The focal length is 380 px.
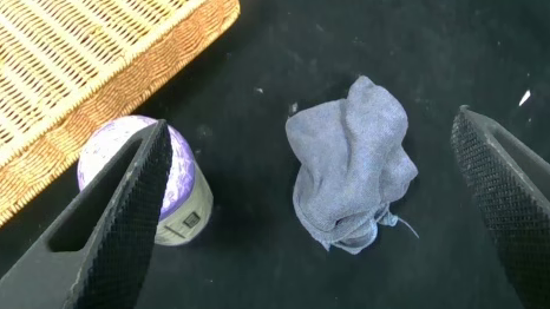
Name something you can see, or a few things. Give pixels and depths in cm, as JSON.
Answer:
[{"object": "roll", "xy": [183, 210], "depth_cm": 22.2}, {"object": "cloth", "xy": [353, 165], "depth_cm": 26.9}]

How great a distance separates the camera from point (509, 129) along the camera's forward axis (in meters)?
0.36

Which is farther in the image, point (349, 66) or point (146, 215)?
point (349, 66)

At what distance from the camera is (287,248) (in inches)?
11.96

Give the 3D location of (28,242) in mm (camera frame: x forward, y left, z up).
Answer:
(296, 188, -67)

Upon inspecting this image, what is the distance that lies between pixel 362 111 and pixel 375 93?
0.02 m

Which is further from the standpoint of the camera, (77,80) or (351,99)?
(77,80)

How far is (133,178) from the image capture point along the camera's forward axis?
92 mm

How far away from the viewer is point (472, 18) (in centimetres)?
39.3

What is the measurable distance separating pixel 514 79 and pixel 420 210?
0.18 meters

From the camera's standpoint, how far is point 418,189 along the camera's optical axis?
0.33 metres

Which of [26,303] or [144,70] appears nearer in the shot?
[26,303]

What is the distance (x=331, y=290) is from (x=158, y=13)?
28.8 cm

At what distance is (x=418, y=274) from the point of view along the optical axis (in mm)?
305

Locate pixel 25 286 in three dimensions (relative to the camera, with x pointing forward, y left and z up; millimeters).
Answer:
(66, 43, -22)

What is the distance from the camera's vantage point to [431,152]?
1.113ft

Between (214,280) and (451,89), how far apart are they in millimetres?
278

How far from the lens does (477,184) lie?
0.351 feet
